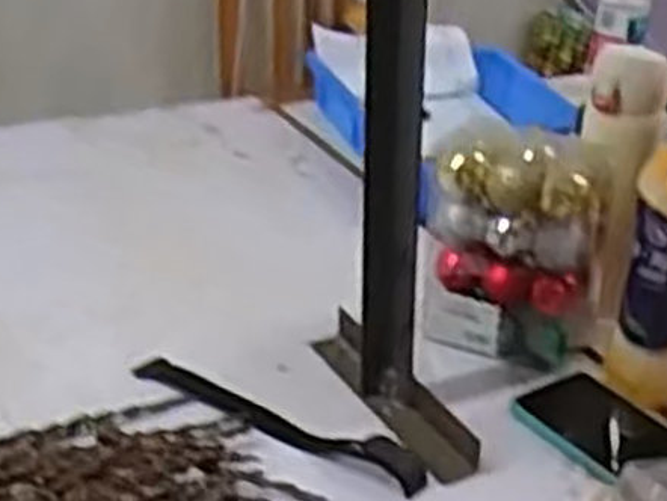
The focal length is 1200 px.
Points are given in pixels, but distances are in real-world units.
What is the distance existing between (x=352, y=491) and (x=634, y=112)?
14.14 inches

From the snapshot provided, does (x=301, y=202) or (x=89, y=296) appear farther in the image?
(x=301, y=202)

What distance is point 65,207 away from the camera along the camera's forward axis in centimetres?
106.1

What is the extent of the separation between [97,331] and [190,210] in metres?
0.195

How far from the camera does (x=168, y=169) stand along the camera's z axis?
1145 millimetres

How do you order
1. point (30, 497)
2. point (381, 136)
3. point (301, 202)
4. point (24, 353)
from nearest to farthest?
point (30, 497)
point (381, 136)
point (24, 353)
point (301, 202)

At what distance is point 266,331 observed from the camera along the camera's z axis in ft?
2.984

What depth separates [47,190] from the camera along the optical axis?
1.095m

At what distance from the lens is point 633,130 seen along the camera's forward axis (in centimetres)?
89.0

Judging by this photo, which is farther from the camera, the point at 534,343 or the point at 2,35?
the point at 2,35

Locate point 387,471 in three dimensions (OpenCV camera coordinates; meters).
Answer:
(0.034, 0.141, 0.761)

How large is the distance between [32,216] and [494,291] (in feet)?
1.348

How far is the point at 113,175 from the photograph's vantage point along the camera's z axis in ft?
3.691

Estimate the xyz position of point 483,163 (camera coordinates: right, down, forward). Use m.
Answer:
(0.106, -0.061, 0.850)

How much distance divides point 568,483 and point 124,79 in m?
1.512

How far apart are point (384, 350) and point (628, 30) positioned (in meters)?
0.722

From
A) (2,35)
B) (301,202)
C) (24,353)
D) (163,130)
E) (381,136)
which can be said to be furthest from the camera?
(2,35)

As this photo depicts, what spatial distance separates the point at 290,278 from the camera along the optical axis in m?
0.970

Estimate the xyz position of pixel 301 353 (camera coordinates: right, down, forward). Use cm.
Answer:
(-2.3, 7.6, 88.8)

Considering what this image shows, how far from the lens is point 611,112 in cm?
89.0

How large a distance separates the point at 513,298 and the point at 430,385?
0.093 metres

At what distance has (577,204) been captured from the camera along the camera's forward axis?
82.6 cm

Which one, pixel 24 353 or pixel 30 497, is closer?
pixel 30 497
